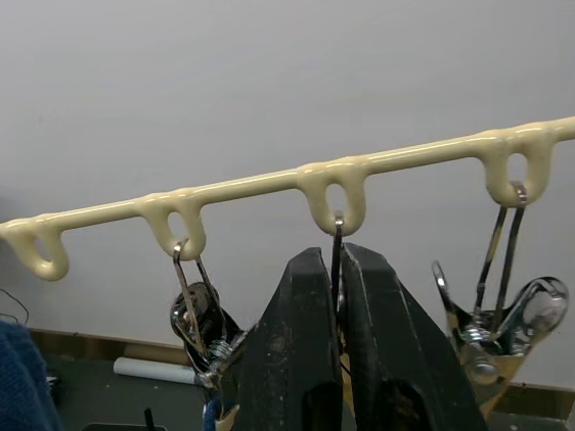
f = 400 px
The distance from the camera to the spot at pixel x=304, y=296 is 8 centimeters.
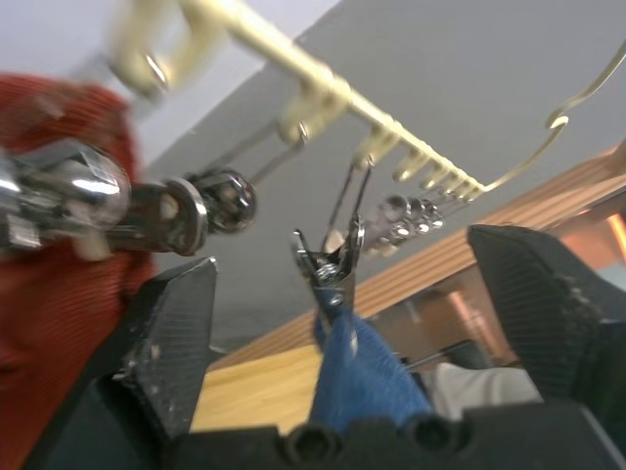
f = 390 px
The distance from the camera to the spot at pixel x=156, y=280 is 9 centimeters.
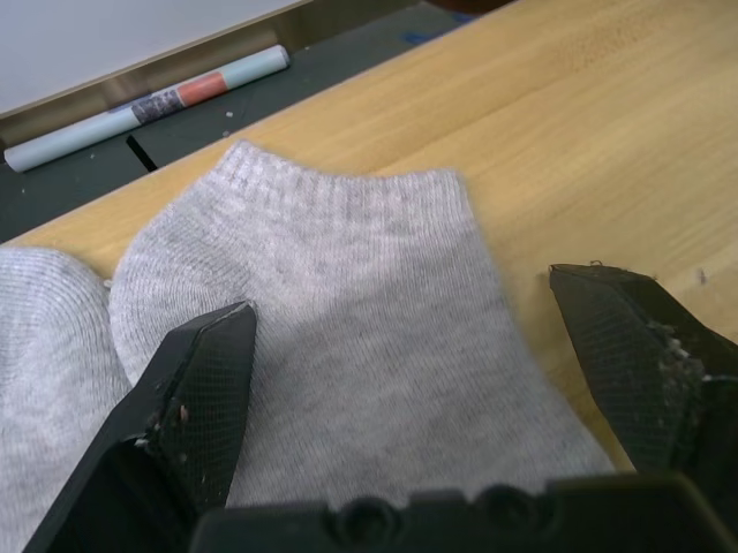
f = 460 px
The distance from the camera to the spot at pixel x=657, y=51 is 16 centimeters.
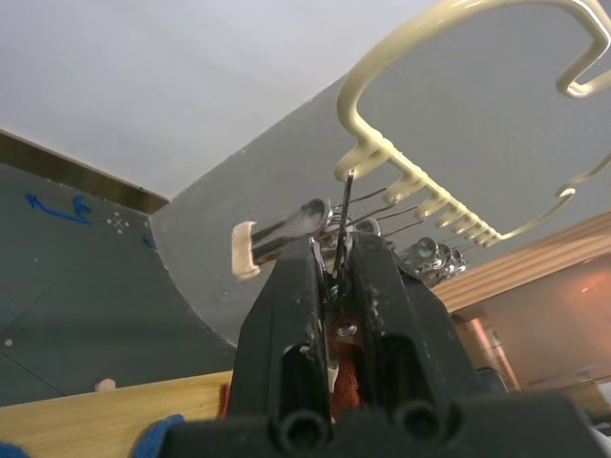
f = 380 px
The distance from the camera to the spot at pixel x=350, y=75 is 10 centimeters.
